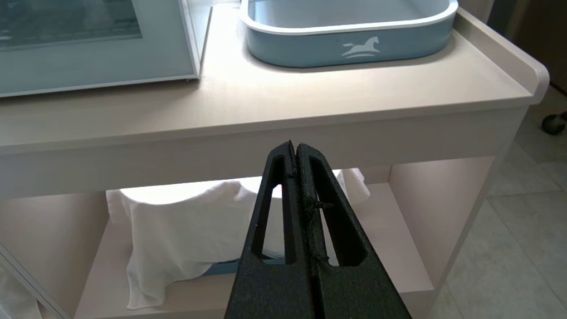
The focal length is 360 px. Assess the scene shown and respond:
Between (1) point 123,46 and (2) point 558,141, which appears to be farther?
(2) point 558,141

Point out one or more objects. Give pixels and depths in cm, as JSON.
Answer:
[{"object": "worktop", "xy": [242, 93], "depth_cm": 52.0}]

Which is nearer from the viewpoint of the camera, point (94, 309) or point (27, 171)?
point (27, 171)

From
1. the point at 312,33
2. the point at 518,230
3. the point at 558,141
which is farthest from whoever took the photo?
the point at 558,141

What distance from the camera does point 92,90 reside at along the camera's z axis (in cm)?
53.9

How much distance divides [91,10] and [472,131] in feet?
1.761

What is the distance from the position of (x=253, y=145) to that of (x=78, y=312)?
25.07 inches

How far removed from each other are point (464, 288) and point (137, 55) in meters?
1.261

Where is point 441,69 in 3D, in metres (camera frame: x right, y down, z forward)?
(0.229, -0.131, 0.546)

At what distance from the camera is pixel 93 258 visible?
0.887 metres

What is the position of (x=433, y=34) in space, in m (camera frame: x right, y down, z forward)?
(0.223, -0.186, 0.561)

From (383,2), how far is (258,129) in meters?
0.462

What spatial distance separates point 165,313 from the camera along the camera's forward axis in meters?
0.783

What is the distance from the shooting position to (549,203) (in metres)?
1.517

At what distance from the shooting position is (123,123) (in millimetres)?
474

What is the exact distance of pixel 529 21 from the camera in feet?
7.504

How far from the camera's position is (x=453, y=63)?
1.821 feet

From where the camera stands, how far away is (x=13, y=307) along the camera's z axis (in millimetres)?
753
